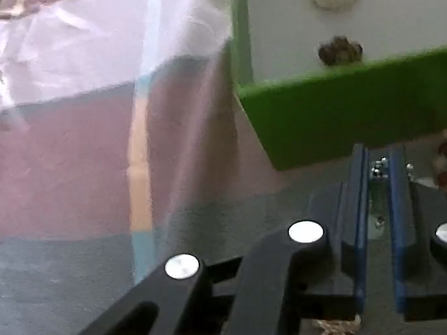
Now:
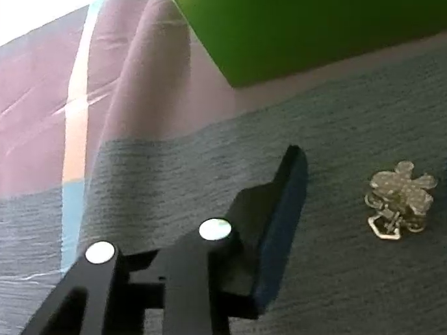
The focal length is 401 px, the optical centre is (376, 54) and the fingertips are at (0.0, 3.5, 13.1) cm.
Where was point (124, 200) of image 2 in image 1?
[196, 245]
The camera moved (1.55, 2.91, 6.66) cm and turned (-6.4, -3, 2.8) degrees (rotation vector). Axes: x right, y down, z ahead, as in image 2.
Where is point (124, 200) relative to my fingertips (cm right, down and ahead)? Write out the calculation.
Same point in image 1: (196, 245)
Lens distortion: too large to triangulate
Depth by eye ~ 11.9 cm
Right of the camera ~ -9.3 cm
Down from the camera ~ 5.4 cm
From the fingertips = (right, down, depth) - fingertips = (-9.3, 5.4, 11.9) - (0.0, 3.5, 13.1) = (-9.3, 1.9, -1.2) cm
Is that point where the fingertips would close? no
